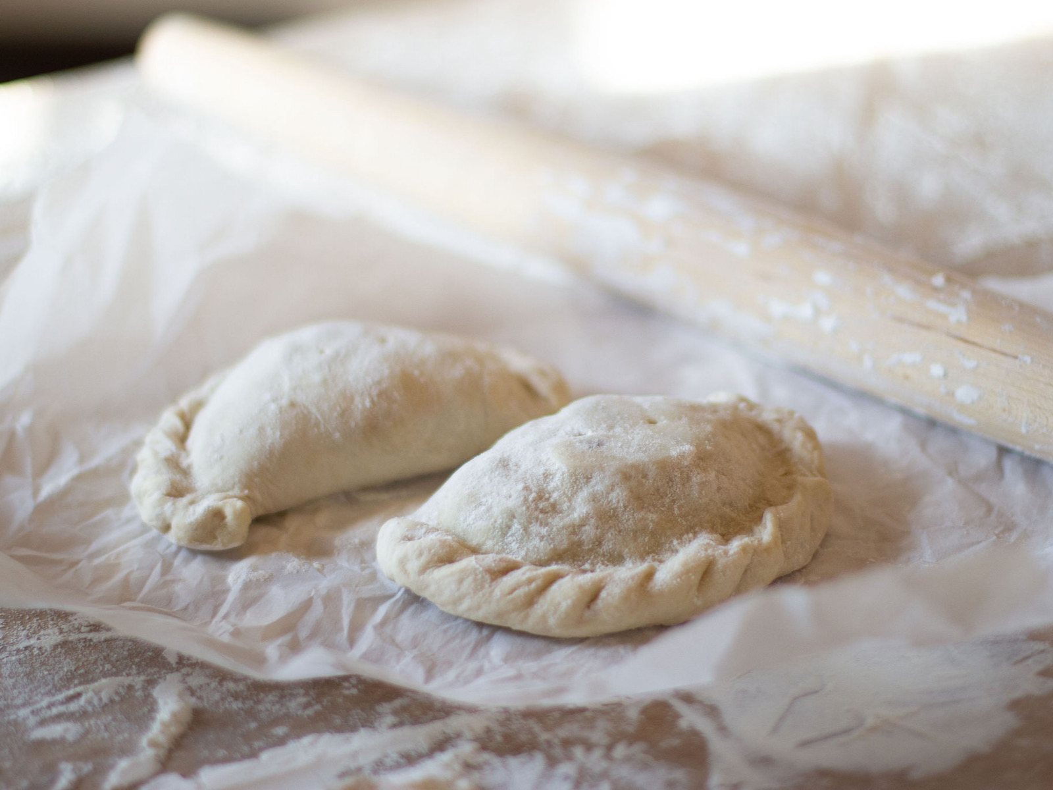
| the uncooked empanada @ column 617, row 516 long side | 4.8 inches |
| camera depth of the uncooked empanada @ column 617, row 516 | 13.6 inches |
| the uncooked empanada @ column 617, row 516 width estimate | 2.5 inches |
